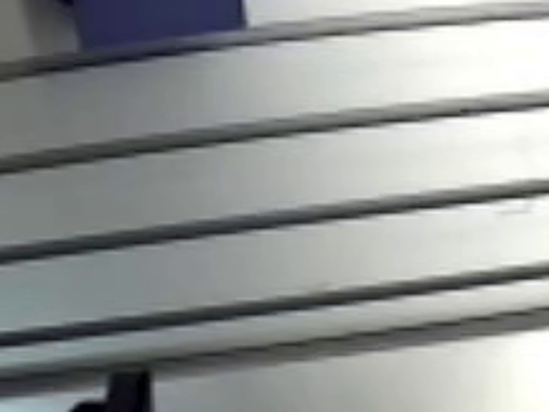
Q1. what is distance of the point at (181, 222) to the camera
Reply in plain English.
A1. About 0.523 meters.

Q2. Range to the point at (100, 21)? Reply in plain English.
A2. Roughly 0.420 meters from the viewpoint.

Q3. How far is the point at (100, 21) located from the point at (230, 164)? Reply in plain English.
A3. About 0.125 meters.

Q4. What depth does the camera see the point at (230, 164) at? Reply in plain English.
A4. The depth is 0.517 meters.

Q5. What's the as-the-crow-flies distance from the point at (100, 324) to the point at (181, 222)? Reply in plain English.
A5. Roughly 0.077 meters.

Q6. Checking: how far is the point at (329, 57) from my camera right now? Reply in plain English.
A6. The point at (329, 57) sits about 0.505 meters away.

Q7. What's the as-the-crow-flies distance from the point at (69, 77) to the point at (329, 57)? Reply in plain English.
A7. 0.135 meters

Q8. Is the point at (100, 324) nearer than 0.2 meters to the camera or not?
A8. no

